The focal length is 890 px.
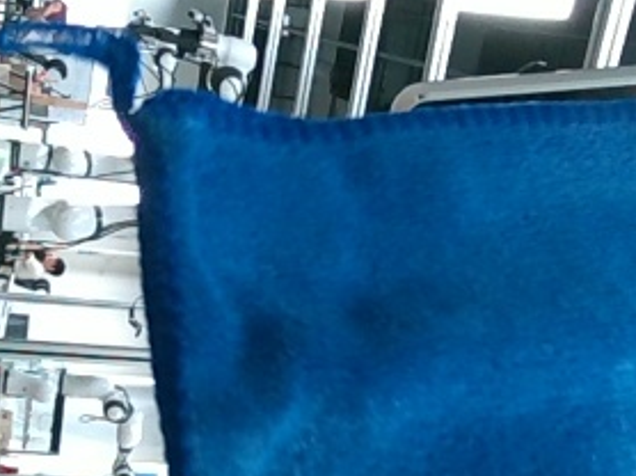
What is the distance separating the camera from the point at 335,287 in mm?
168

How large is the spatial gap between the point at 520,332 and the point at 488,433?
21 mm

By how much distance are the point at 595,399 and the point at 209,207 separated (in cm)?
8.6

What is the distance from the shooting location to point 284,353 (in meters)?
0.16

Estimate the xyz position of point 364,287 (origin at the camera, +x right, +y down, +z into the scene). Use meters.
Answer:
(0.009, 0.009, 0.170)

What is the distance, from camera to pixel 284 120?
0.18 meters

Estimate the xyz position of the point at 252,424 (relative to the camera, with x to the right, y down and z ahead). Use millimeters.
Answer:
(-12, 33, 154)

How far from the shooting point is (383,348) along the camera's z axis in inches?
6.52

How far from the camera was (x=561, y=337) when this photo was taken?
0.18 m

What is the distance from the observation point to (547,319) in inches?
7.06

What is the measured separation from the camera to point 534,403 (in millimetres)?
174

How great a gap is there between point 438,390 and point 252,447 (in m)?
0.04

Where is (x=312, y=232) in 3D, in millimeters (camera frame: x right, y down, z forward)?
(-1, -1, 170)

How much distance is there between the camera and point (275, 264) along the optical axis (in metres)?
0.17

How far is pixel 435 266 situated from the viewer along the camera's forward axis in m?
0.17
